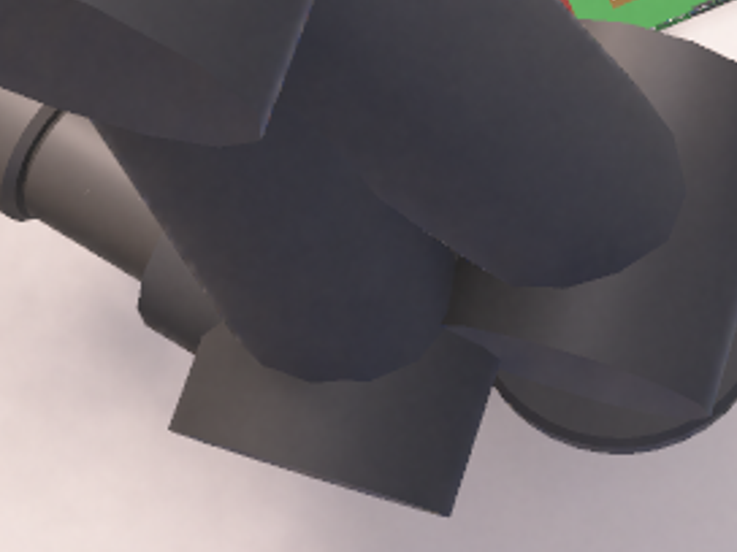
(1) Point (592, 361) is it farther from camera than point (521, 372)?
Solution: no
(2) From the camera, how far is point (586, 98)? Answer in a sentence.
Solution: The camera is 435 millimetres from point (586, 98).
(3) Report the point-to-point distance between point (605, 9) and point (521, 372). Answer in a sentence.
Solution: That's roughly 222 millimetres.
